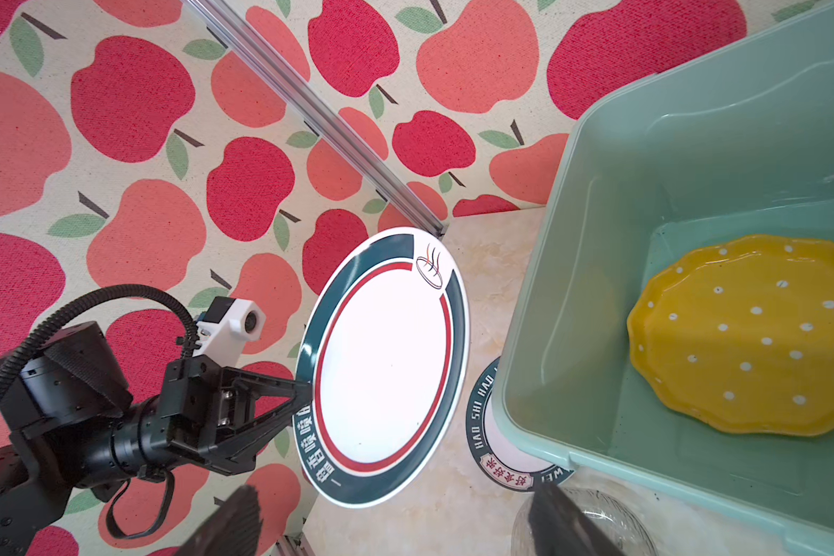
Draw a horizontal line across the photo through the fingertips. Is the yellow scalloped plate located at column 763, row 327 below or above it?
Above.
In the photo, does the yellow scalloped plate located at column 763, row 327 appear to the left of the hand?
no
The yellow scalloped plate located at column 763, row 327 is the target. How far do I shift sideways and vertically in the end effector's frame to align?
Right: 35.5 cm, down: 8.9 cm.
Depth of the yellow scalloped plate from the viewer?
About 34.1 cm.
